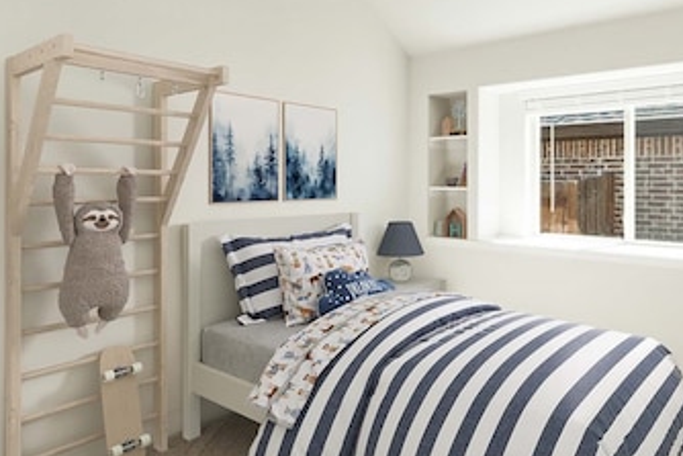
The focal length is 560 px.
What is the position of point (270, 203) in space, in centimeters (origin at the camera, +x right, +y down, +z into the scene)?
(-40, -16, 349)

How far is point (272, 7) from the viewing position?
3363 millimetres

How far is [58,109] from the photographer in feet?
8.69

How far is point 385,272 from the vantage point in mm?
4197

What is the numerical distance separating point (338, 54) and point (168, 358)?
2131 millimetres

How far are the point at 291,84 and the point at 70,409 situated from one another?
204cm

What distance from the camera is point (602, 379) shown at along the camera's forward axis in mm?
1836

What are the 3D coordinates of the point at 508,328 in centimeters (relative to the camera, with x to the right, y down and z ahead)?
(69, 41, 225)

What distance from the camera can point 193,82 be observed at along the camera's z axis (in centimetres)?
257

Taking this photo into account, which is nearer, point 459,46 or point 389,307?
point 389,307

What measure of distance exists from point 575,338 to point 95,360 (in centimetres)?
215

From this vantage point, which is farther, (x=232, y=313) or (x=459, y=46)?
(x=459, y=46)

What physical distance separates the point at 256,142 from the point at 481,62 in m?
1.75

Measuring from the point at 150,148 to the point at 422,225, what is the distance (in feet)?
6.98

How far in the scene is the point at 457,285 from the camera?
4143mm

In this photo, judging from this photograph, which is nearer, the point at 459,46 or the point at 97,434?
the point at 97,434

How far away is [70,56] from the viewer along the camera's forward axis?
206 cm

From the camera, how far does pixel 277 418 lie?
2319 mm

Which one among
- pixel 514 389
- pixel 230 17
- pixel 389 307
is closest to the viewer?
pixel 514 389

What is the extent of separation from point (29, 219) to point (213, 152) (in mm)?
910

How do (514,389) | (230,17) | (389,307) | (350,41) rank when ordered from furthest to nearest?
(350,41), (230,17), (389,307), (514,389)

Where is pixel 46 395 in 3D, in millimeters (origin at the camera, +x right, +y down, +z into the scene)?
(-1238, 705, 2744)

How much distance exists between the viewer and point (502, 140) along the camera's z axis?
4.23 meters
